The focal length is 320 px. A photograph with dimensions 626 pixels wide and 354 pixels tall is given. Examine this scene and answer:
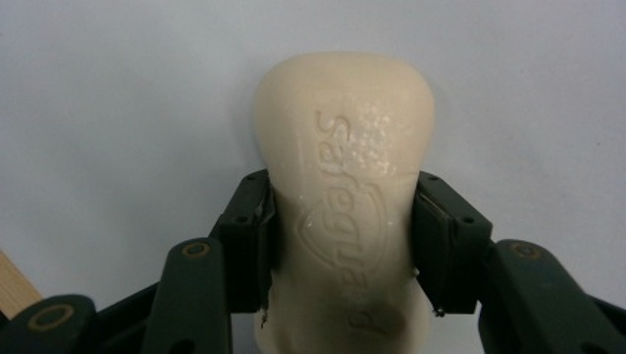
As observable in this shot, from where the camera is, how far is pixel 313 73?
0.074m

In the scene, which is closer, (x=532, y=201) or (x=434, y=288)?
(x=434, y=288)

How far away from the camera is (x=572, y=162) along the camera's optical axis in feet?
0.374

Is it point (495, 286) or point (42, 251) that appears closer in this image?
point (495, 286)

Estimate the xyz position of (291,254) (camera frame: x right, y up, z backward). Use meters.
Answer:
(-0.005, -0.019, -0.078)

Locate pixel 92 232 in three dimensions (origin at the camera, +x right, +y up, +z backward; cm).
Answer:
(-7.7, -1.9, -11.1)

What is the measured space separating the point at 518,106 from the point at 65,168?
15.9 cm

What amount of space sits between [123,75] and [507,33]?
0.132m

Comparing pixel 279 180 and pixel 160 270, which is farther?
pixel 160 270

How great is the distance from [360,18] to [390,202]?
0.227ft

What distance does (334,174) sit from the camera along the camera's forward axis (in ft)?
0.235

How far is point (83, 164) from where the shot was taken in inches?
4.30

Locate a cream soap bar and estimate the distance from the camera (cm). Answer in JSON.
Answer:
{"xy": [343, 193], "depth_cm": 7.2}

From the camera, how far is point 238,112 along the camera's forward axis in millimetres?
110

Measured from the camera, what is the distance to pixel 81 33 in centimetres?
10.6

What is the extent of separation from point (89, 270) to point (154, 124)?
0.185 ft

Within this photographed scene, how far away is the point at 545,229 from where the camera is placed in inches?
4.54

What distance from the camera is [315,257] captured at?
0.075 meters
